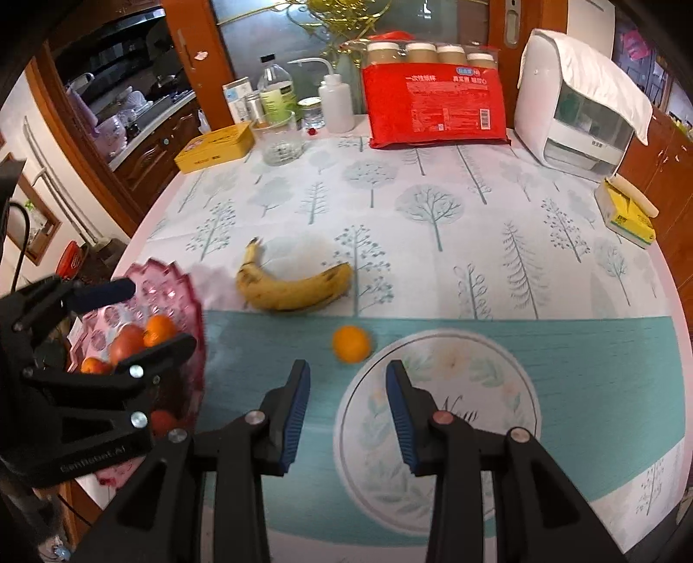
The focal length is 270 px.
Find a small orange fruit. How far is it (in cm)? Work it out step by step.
Position in the image: (350, 341)
Edges: (332, 344), (370, 344)
Span in the image = 370 - 332 = 38 px
True span ~ 3.5 cm
Depth = focal length * true span / span in the image = 270 * 3.5 / 38 = 24.9 cm
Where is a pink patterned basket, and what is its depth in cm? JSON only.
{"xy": [164, 290], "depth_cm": 26.6}
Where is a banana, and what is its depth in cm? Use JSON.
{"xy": [265, 292], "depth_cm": 26.4}
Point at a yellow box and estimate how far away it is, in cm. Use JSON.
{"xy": [229, 143], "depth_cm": 44.1}
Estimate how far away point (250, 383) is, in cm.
24.9
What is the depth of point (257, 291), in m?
0.266
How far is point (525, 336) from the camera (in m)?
0.238
